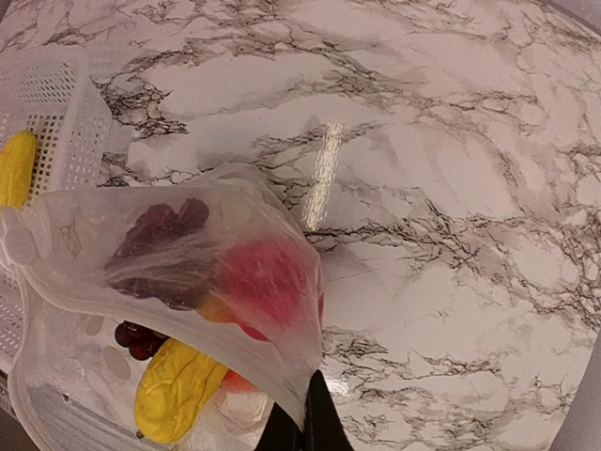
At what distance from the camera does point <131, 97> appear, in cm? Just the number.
33.4
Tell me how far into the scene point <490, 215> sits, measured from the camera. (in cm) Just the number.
29.3
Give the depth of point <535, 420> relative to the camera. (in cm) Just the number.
27.8
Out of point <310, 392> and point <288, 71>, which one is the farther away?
point <288, 71>
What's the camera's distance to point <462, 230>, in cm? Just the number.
29.6
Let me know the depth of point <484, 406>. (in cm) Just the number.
28.7
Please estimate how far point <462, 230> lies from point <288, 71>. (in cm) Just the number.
24.2
